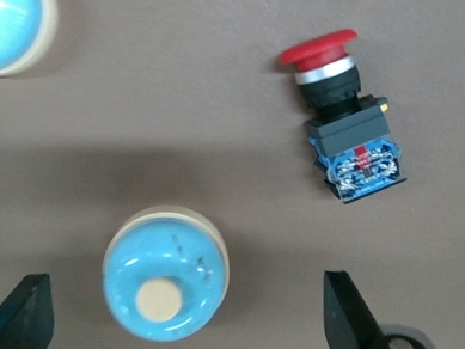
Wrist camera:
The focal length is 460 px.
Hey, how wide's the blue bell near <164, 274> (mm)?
60 millimeters

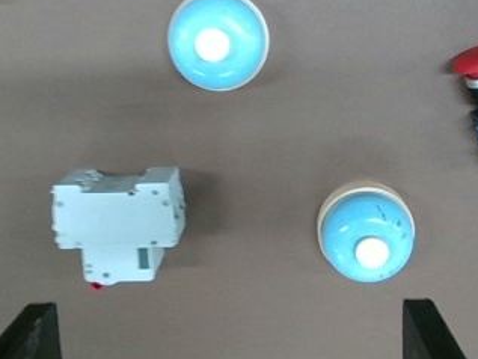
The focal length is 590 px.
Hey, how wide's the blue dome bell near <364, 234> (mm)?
62 millimeters

